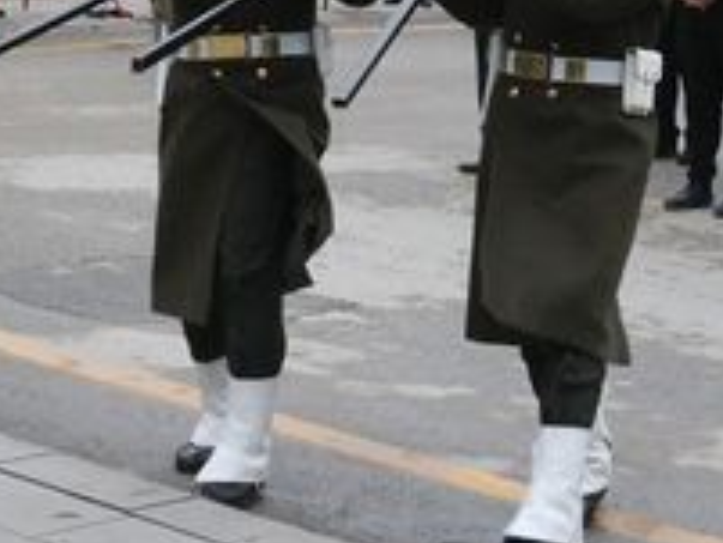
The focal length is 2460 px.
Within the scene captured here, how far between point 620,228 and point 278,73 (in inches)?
41.8

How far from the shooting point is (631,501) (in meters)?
6.98

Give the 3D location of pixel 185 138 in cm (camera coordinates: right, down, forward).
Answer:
(-48, -36, 661)

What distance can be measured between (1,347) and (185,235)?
208 centimetres

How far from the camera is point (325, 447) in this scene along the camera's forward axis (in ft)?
24.2

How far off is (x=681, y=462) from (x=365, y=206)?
177 inches

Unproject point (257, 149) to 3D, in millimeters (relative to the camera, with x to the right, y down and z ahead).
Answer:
(-279, -327, 6560)

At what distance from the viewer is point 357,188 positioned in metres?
12.3

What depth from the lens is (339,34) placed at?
780 inches

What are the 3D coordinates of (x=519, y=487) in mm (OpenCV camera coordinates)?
(445, 608, 7010)

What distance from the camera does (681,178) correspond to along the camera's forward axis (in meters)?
13.3

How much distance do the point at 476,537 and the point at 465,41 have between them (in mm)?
13742

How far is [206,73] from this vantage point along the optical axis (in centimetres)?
656

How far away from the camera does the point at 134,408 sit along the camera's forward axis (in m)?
7.76

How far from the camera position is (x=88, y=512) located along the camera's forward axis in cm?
640

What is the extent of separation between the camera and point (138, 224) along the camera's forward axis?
10946 mm
